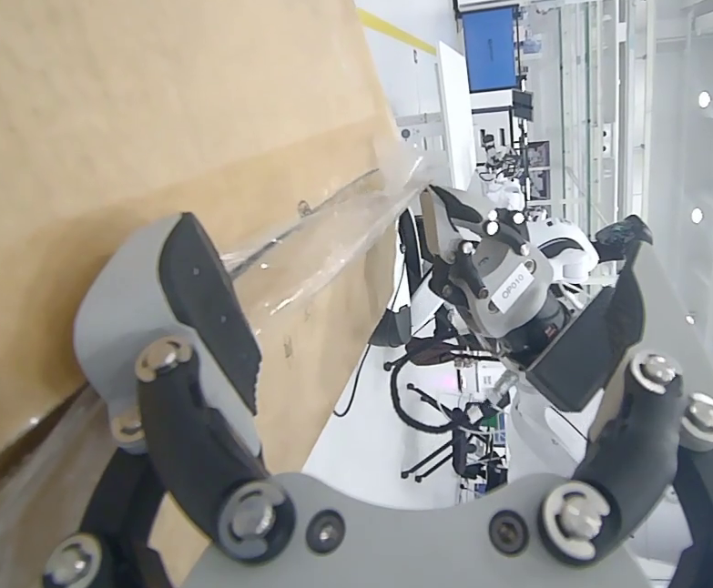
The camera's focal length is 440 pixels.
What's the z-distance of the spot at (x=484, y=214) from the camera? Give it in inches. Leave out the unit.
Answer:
12.0
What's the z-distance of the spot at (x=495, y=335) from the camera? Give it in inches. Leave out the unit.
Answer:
12.2
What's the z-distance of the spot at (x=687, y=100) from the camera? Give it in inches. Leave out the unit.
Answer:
210.7
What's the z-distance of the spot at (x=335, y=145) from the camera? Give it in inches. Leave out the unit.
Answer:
9.6
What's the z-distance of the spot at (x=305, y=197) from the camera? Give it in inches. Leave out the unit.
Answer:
8.7
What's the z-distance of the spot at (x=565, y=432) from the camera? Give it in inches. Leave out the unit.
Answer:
13.8
